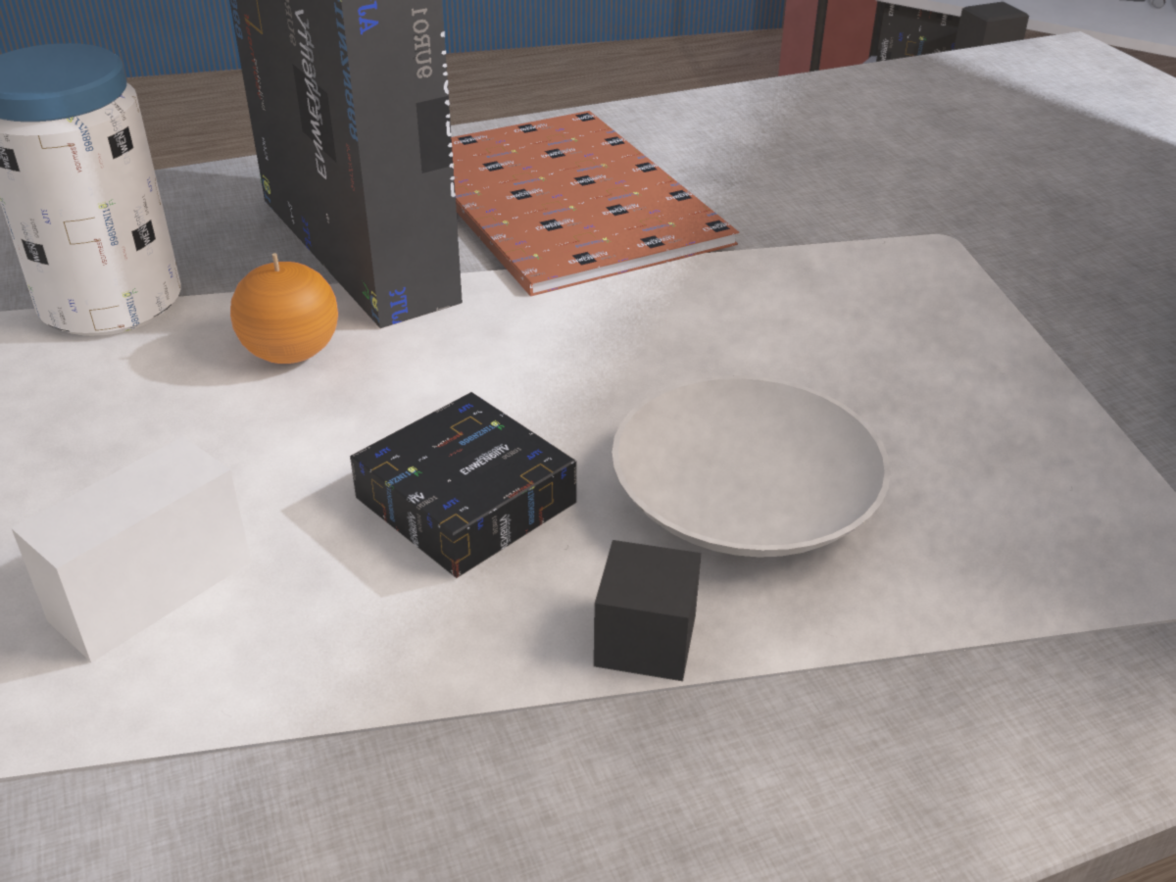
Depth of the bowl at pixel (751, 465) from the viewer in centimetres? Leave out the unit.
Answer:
61.8
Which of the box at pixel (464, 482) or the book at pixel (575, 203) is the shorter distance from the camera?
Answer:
box
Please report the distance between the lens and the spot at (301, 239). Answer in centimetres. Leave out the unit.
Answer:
80.4
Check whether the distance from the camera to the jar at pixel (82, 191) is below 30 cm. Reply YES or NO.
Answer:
NO
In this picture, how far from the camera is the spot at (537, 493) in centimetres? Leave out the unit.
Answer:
57.1
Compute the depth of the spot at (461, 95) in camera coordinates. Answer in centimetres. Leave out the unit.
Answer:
287.3
